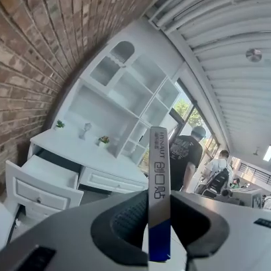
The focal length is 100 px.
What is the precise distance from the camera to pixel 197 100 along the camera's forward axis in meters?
2.131

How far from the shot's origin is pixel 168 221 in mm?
74

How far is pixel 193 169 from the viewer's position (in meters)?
0.908

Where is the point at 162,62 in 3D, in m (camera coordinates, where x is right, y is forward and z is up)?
(0.379, 1.373, 1.172)

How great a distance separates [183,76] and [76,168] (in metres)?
2.260

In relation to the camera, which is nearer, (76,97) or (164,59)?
(76,97)

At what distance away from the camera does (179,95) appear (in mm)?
1222

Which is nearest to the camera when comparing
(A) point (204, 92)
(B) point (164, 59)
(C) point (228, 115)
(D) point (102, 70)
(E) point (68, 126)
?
(D) point (102, 70)

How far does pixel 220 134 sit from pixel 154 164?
3847mm

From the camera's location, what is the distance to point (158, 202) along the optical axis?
85 mm

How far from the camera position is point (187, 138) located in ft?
3.374

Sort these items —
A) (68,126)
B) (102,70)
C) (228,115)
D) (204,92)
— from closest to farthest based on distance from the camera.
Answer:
(102,70), (68,126), (204,92), (228,115)

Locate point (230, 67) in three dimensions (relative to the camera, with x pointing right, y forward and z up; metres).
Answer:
(1.598, 1.092, 1.292)

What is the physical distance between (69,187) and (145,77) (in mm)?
1434

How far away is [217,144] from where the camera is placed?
129.02 inches

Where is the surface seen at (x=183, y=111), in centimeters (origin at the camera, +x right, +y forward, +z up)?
(111.4, 214.1, 60.0)

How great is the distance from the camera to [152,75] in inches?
48.86

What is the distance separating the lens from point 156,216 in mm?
79

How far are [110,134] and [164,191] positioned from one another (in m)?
1.310

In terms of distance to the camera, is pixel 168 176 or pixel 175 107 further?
pixel 175 107

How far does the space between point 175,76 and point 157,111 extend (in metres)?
0.781

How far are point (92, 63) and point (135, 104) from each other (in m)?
0.696

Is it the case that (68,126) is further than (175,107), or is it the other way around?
(175,107)
